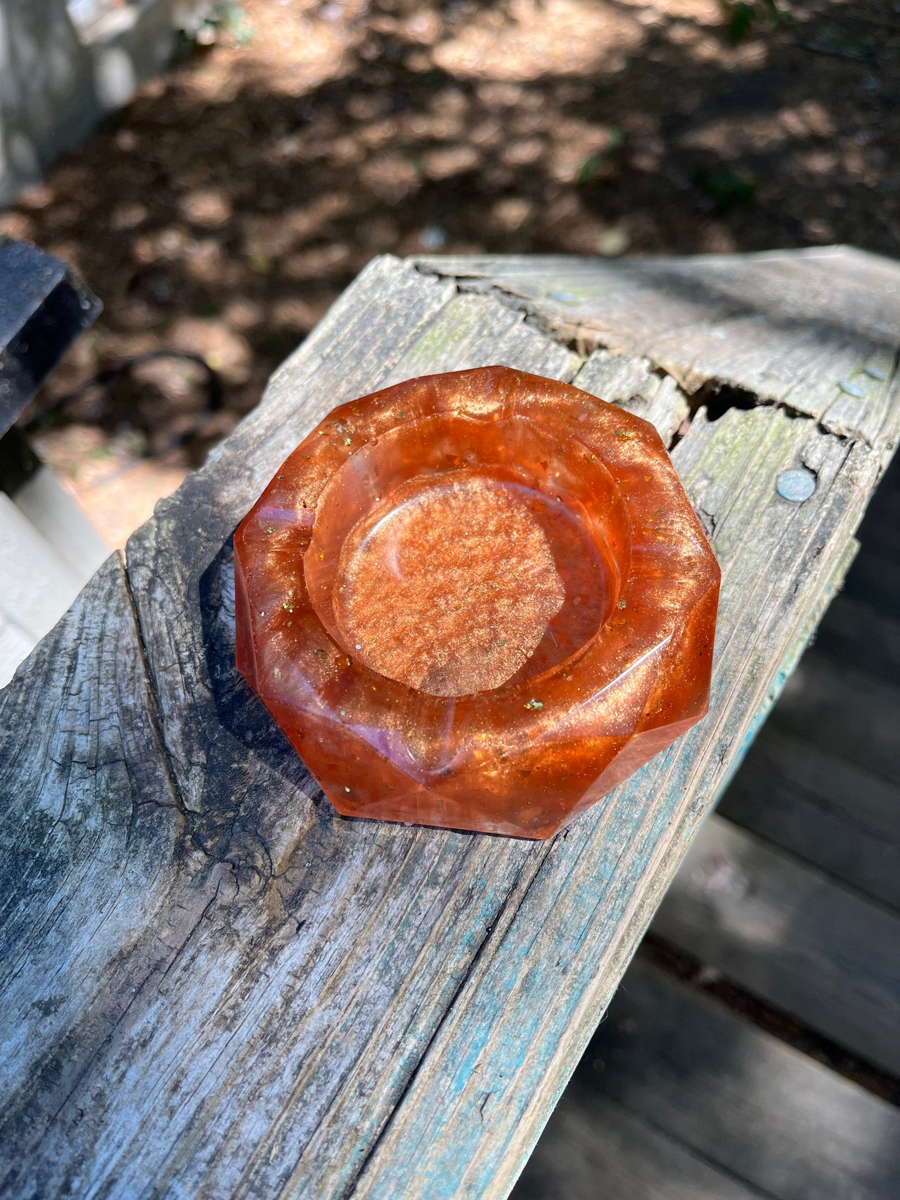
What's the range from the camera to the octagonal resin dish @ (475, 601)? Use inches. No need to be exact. About 10 inches
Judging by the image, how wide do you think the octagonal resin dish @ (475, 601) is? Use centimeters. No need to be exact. About 10 centimeters
